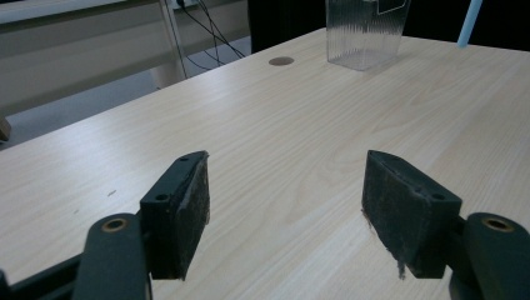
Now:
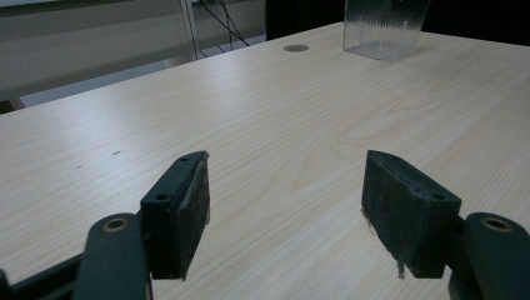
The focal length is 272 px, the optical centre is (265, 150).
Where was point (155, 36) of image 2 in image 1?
[139, 46]
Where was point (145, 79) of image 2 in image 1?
[134, 105]
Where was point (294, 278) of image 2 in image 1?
out of view
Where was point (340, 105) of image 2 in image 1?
[328, 125]
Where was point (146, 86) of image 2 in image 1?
[136, 114]
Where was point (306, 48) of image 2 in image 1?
[291, 60]
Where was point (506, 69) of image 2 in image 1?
[483, 75]
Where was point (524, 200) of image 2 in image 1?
hidden
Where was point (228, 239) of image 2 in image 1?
[229, 281]
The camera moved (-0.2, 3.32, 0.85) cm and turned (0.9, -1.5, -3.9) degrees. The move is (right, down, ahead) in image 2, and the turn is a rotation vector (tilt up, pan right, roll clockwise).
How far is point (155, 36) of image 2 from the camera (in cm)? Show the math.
Match in image 1: (139, 46)
Lens distortion: small
With the camera's turn undone = (139, 46) rotated by (-0.9, 1.5, 3.9) degrees = (155, 44)
Parallax in y = 44 - 36 = 8 px, too small to triangulate
Depth by eye: about 130.1 cm
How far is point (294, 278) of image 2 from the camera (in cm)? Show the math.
Match in image 1: out of view, so can't triangulate
Depth by eye: about 15.3 cm
